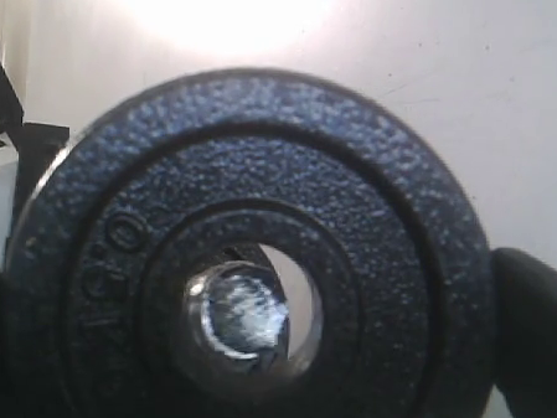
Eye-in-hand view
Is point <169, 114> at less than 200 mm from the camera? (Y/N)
Y

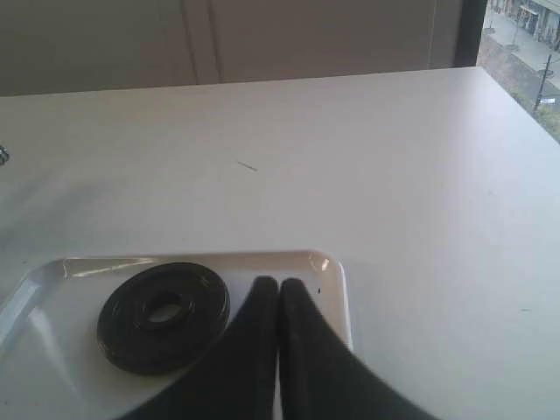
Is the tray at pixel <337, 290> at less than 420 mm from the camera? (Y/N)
Y

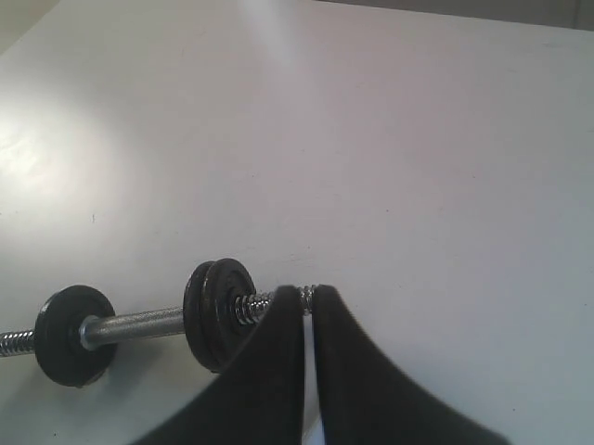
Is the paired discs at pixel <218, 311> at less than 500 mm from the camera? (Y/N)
Y

